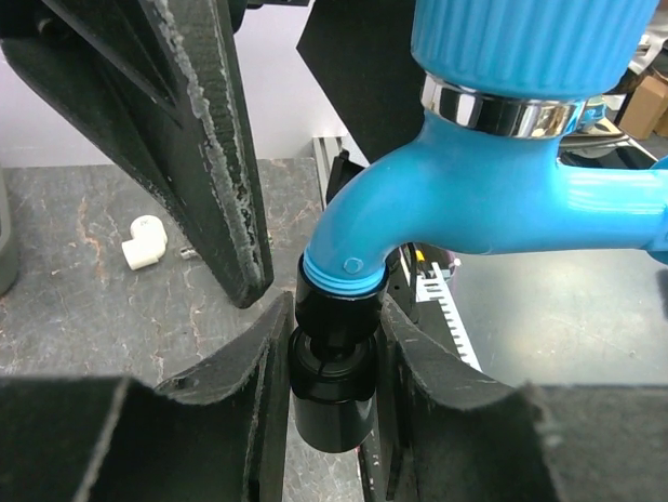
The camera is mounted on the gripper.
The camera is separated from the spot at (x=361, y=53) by 11.7 cm.
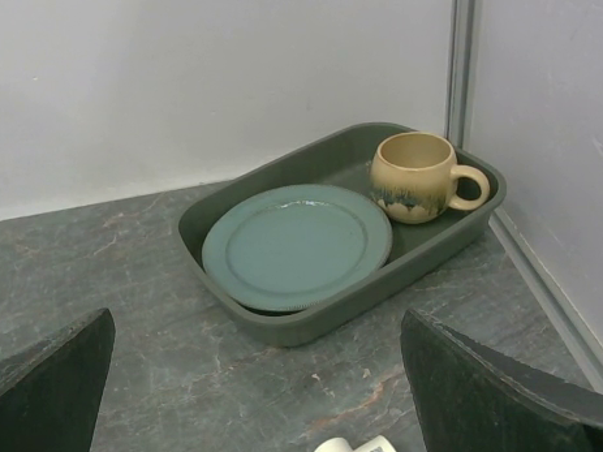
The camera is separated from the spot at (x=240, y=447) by 43.2 cm.
